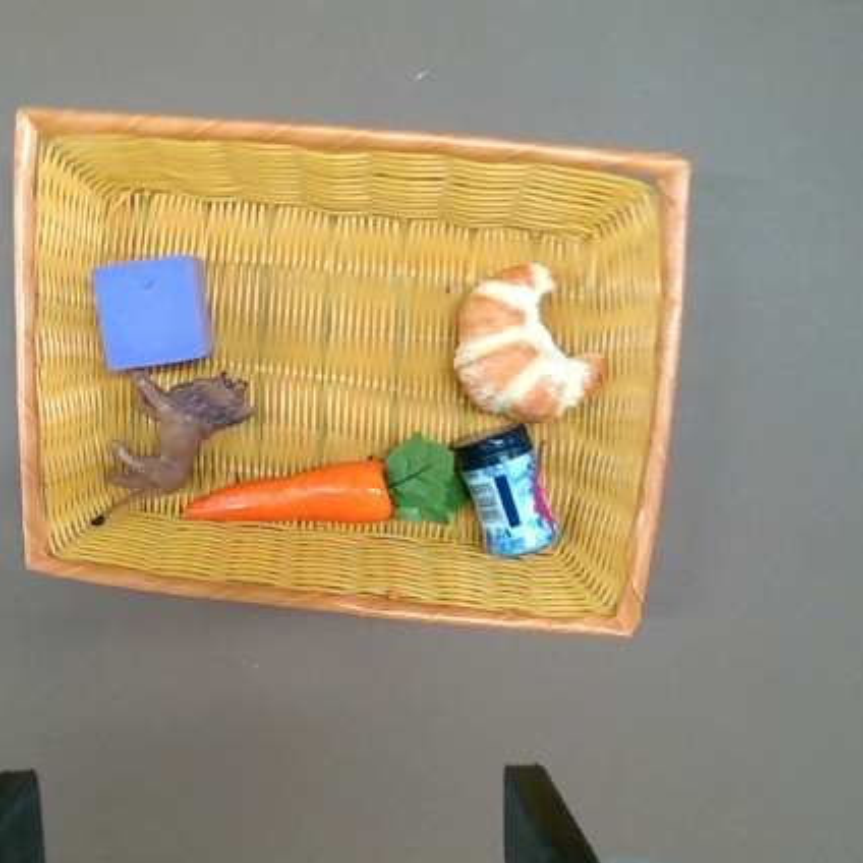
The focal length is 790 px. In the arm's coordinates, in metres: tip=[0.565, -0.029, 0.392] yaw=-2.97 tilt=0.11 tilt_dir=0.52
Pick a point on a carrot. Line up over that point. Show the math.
Carrot: pixel (349, 489)
Where the gripper would land: (360, 501)
Error right in the image: about -0.008 m
Error up in the image: about 0.007 m
Image right, in the arm's axes = (cos(yaw), sin(yaw)) = (cos(-2.97), sin(-2.97)) = (-0.985, -0.171)
Image up, in the arm's axes = (-sin(yaw), cos(yaw)) = (0.171, -0.985)
Move = error right * image right + error up * image up = -0.008 * (-0.985, -0.171) + 0.007 * (0.171, -0.985) = (0.009, -0.006) m
New position = tip + move = (0.565, -0.029) + (0.009, -0.006) = (0.574, -0.035) m
Length of the move = sqrt(0.009^2 + (-0.006)^2) = 0.011 m
Lined up before the move (within 0.02 m)? 0.011 < 0.02, so yes
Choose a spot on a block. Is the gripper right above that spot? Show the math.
Block: pixel (153, 314)
Where the gripper would land: (360, 501)
Error right in the image: about -0.123 m
Error up in the image: about 0.118 m
Image right, in the arm's axes = (cos(yaw), sin(yaw)) = (cos(-2.97), sin(-2.97)) = (-0.985, -0.171)
Image up, in the arm's axes = (-sin(yaw), cos(yaw)) = (0.171, -0.985)
Move = error right * image right + error up * image up = -0.123 * (-0.985, -0.171) + 0.118 * (0.171, -0.985) = (0.141, -0.095) m
New position = tip + move = (0.565, -0.029) + (0.141, -0.095) = (0.706, -0.124) m
Length of the move = sqrt(0.141^2 + (-0.095)^2) = 0.170 m
Lined up (within 0.02 m)? 0.170 >= 0.02, so no
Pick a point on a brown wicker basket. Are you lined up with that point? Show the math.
Brown wicker basket: pixel (344, 243)
Where the gripper would land: (360, 501)
Error right in the image: about -0.012 m
Error up in the image: about 0.166 m
Image right, in the arm's axes = (cos(yaw), sin(yaw)) = (cos(-2.97), sin(-2.97)) = (-0.985, -0.171)
Image up, in the arm's axes = (-sin(yaw), cos(yaw)) = (0.171, -0.985)
Move = error right * image right + error up * image up = -0.012 * (-0.985, -0.171) + 0.166 * (0.171, -0.985) = (0.040, -0.161) m
New position = tip + move = (0.565, -0.029) + (0.040, -0.161) = (0.605, -0.190) m
Length of the move = sqrt(0.040^2 + (-0.161)^2) = 0.166 m
Lined up (within 0.02 m)? 0.166 >= 0.02, so no
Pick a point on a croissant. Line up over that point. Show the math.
Croissant: pixel (511, 367)
Where the gripper would land: (360, 501)
Error right in the image: about 0.093 m
Error up in the image: about 0.084 m
Image right, in the arm's axes = (cos(yaw), sin(yaw)) = (cos(-2.97), sin(-2.97)) = (-0.985, -0.171)
Image up, in the arm's axes = (-sin(yaw), cos(yaw)) = (0.171, -0.985)
Move = error right * image right + error up * image up = 0.093 * (-0.985, -0.171) + 0.084 * (0.171, -0.985) = (-0.077, -0.099) m
New position = tip + move = (0.565, -0.029) + (-0.077, -0.099) = (0.488, -0.128) m
Length of the move = sqrt((-0.077)^2 + (-0.099)^2) = 0.125 m
Lined up before the move (within 0.02 m)? 0.125 >= 0.02, so no
